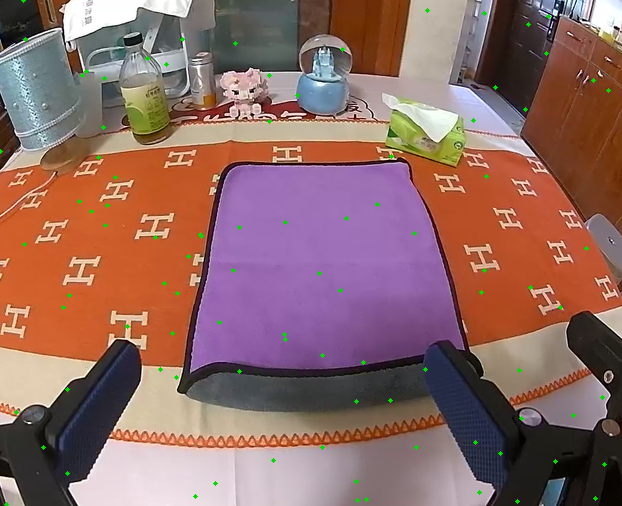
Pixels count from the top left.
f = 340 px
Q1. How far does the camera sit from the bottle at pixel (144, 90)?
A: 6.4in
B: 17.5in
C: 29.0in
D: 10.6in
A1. B: 17.5in

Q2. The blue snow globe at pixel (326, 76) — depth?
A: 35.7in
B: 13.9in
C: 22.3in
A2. C: 22.3in

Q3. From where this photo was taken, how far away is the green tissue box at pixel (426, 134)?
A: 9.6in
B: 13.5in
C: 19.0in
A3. C: 19.0in

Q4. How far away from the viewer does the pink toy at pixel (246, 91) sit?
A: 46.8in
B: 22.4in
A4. B: 22.4in

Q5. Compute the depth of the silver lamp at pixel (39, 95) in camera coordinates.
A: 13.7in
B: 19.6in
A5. A: 13.7in

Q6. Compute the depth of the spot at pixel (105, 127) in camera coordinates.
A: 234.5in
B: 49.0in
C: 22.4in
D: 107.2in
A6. C: 22.4in

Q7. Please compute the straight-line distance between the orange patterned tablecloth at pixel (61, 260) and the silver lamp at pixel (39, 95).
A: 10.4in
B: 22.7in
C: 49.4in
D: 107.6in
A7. A: 10.4in

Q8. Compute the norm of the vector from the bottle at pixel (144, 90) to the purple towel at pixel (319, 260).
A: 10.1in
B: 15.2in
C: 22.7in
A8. B: 15.2in

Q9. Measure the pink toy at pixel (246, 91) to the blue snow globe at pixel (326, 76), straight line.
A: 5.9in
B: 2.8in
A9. A: 5.9in

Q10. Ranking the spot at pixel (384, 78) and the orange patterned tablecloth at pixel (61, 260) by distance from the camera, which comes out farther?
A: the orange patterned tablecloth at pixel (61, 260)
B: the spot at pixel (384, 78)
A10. B: the spot at pixel (384, 78)

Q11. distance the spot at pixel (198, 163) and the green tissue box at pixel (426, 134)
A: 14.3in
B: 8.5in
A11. A: 14.3in

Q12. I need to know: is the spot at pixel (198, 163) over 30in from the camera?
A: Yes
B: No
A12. B: No

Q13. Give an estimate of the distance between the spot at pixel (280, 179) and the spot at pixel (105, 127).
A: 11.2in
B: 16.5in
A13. B: 16.5in

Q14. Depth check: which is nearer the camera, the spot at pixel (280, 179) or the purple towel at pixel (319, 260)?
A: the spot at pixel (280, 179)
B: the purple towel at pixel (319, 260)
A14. B: the purple towel at pixel (319, 260)

